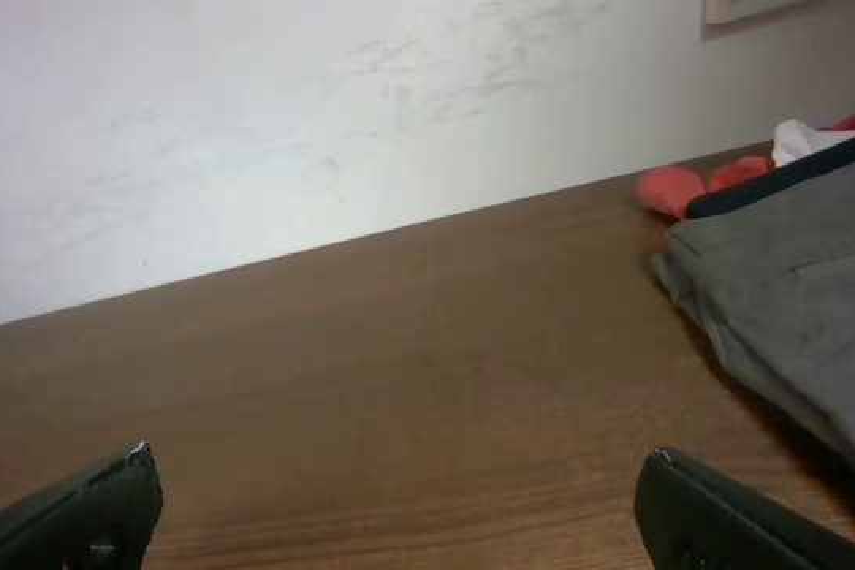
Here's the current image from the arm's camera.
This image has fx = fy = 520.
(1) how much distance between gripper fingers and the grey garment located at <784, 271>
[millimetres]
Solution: The Euclidean distance from the gripper fingertips to the grey garment located at <784, 271> is 340mm.
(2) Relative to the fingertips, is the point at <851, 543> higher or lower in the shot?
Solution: In the shot, the point at <851, 543> appears lower than the fingertips.
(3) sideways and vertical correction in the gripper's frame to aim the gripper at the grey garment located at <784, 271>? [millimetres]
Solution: In the gripper's own frame, pointing the fingers straight at the grey garment located at <784, 271> calls for a shift of 245mm right and 57mm down.
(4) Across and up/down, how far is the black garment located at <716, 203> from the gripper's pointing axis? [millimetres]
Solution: The alignment correction needed for the black garment located at <716, 203> in the gripper's frame is 263mm right and 45mm down.
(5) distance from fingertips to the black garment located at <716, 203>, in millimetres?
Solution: The distance separating the black garment located at <716, 203> from the fingertips is 436mm.
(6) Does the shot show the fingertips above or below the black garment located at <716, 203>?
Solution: In the shot, the fingertips are below the black garment located at <716, 203>.
